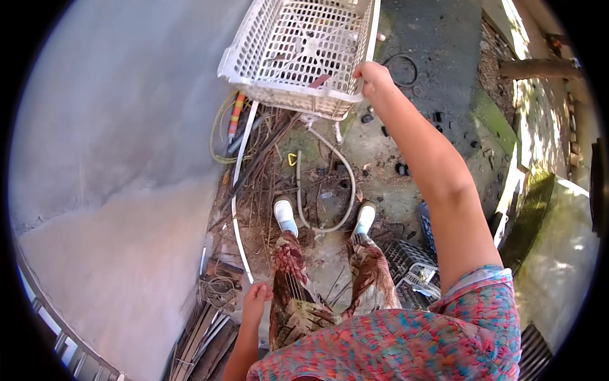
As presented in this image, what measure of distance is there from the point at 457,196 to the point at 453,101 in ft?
3.40

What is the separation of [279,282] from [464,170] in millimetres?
565

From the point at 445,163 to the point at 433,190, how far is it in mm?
42

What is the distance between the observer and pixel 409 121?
25.0cm

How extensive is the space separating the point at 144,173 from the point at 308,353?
1.564ft

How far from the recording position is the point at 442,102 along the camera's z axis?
2.704ft

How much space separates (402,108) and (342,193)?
73.9 cm

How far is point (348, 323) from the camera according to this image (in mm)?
229

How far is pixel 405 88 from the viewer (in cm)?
80.9

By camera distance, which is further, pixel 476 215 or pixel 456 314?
pixel 476 215

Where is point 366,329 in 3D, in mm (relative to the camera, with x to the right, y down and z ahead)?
(71, 171, 183)

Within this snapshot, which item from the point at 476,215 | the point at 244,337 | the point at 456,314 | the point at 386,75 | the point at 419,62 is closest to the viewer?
the point at 456,314

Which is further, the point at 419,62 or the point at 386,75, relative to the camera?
the point at 419,62

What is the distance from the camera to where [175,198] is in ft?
1.72

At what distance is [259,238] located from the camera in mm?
1015

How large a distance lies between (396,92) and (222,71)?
0.35 meters

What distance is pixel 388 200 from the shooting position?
3.284 ft

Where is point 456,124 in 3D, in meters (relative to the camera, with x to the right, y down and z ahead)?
(0.883, -0.380, 0.855)

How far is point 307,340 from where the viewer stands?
9.75 inches

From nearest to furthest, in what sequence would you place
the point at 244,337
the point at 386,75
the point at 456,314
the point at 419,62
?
1. the point at 456,314
2. the point at 386,75
3. the point at 244,337
4. the point at 419,62

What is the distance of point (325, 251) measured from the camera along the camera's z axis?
1.08 m

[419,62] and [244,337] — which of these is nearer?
[244,337]

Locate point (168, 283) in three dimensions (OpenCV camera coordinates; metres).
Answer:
(-0.591, 0.405, 0.598)
